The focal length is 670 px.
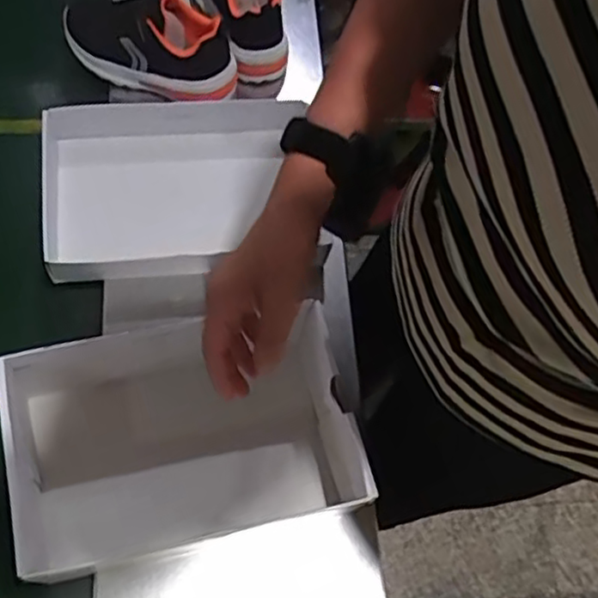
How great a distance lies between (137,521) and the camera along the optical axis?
611 mm

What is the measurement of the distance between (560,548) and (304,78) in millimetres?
1074

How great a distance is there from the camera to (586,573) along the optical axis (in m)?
1.405

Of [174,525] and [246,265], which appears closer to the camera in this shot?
[246,265]

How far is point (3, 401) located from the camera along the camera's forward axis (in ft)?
1.812

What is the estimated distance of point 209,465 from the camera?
64.2cm

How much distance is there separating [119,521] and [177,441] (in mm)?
93

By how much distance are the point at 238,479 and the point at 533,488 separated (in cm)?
41.9

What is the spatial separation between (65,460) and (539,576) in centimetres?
112.7

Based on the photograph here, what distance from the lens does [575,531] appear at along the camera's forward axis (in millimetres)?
1422

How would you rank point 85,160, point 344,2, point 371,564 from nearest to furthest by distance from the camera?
point 371,564 < point 85,160 < point 344,2

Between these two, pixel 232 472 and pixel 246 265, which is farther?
pixel 232 472

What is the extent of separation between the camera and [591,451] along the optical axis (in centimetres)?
49.7

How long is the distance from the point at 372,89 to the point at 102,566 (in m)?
0.469

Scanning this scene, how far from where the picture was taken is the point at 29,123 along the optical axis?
81.6 cm

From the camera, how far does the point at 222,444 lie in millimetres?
648

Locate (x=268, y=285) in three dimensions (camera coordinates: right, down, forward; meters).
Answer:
(-0.022, -0.009, 0.465)

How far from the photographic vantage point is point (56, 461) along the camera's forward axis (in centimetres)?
62.3

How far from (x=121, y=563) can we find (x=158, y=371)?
186mm

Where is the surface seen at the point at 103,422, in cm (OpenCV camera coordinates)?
(-19.5, 12.3, 64.4)

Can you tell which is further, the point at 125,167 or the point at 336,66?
the point at 125,167

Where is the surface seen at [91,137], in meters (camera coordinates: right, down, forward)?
(-0.240, -0.186, 0.765)

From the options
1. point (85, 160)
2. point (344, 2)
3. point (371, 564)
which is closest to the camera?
point (371, 564)
